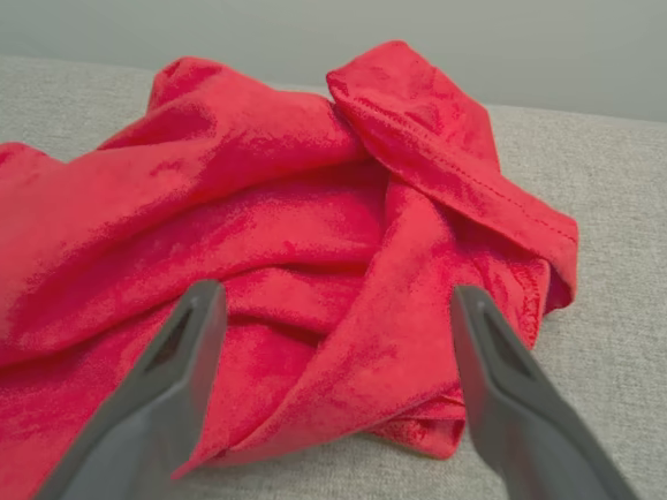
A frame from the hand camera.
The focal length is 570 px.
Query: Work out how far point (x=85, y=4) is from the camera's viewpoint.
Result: 0.540 m.
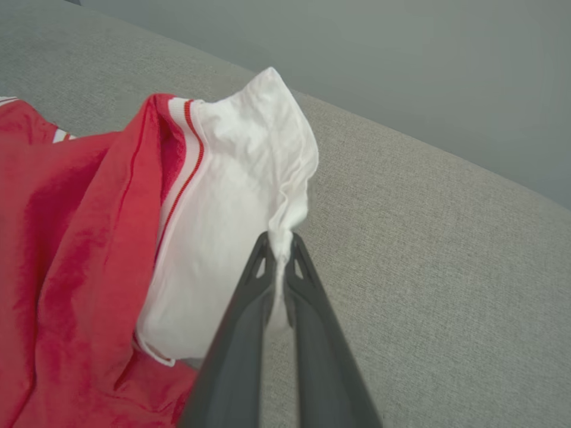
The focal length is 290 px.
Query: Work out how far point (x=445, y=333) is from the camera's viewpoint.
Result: 0.229 m.
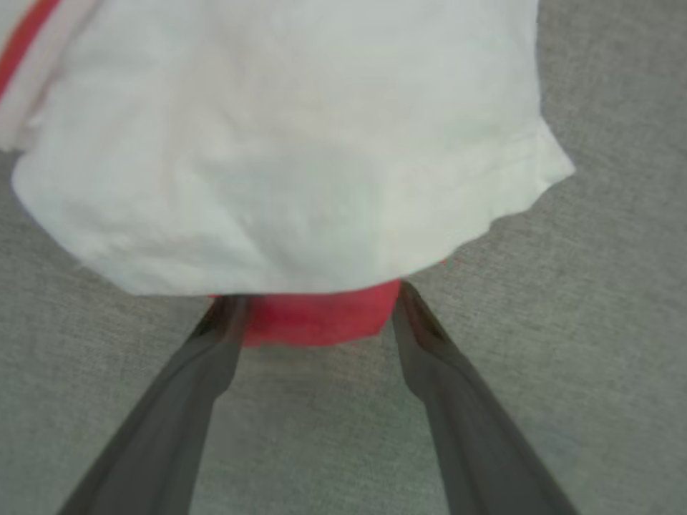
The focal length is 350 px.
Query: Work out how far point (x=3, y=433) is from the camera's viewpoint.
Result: 0.106 m.
